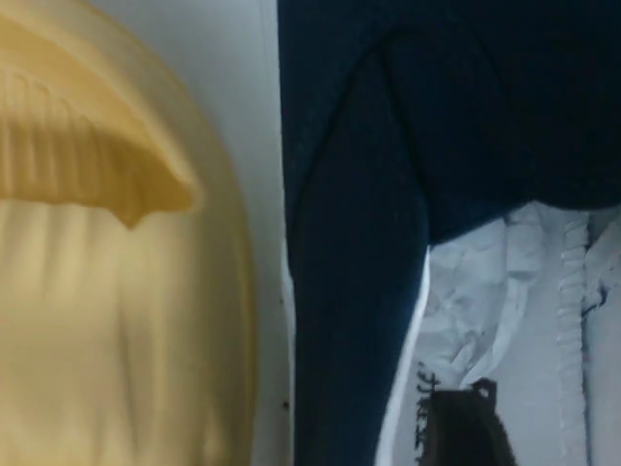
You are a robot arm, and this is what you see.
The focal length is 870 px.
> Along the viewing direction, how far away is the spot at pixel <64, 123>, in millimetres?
169 millimetres.
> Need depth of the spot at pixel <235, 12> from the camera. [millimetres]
196 millimetres.
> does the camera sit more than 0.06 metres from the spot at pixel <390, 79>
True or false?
True.
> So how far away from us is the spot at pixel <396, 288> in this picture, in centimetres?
13.3 centimetres.
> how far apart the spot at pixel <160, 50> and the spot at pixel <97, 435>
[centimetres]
8.9 centimetres.
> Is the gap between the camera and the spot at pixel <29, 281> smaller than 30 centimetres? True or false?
True.
